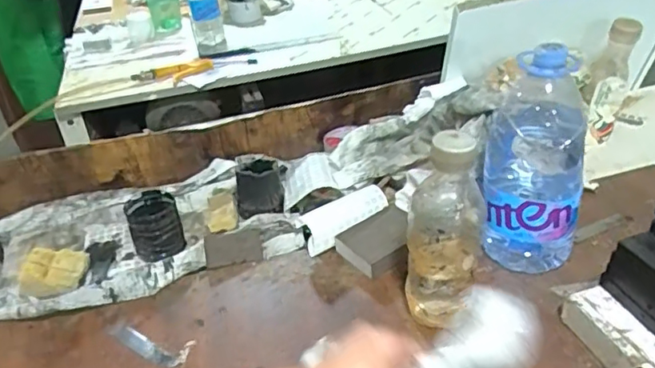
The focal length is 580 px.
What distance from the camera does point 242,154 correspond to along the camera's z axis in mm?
905

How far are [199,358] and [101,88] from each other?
769 millimetres

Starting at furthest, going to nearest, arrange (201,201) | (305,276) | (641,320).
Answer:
(201,201)
(305,276)
(641,320)

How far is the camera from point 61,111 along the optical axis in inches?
45.87

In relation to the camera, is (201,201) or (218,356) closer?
(218,356)

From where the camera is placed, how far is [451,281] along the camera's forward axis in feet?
1.84

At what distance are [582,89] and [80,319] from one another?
74.3cm

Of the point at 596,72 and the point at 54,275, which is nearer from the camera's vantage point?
the point at 54,275

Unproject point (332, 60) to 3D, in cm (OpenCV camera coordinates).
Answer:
(1.0, -26.9, 125.8)

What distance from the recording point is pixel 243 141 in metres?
0.90

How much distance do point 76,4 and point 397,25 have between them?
2.777 feet

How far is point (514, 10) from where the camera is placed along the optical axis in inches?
31.48

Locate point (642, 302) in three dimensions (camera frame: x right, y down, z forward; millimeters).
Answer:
(286, 107, 525)

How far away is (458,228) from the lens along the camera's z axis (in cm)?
52.8

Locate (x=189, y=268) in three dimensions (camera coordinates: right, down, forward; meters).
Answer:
(-0.168, 0.103, 0.702)

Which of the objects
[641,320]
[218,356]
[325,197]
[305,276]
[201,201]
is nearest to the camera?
[641,320]

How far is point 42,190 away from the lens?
86.0cm

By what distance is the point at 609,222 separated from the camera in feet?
2.34

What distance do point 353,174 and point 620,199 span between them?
34.3cm

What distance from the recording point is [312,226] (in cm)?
69.1

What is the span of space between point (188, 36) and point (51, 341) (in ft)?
3.05

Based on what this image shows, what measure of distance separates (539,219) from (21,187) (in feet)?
2.33

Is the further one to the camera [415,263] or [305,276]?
[305,276]
